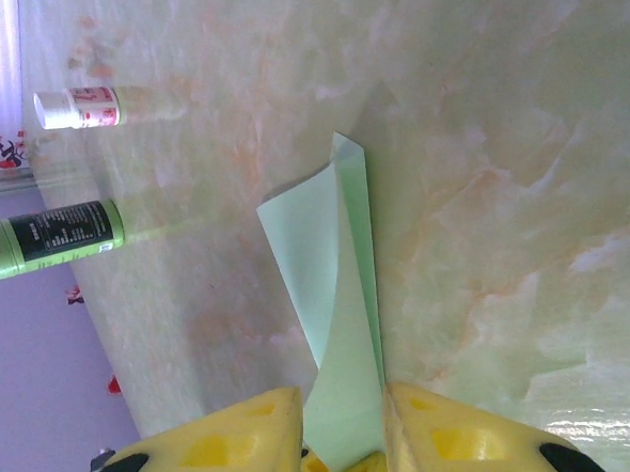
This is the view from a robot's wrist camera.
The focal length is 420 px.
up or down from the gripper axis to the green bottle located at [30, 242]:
down
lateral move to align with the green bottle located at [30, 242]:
left 260 millimetres
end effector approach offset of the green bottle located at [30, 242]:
248 millimetres
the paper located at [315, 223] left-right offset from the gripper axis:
left 10 millimetres
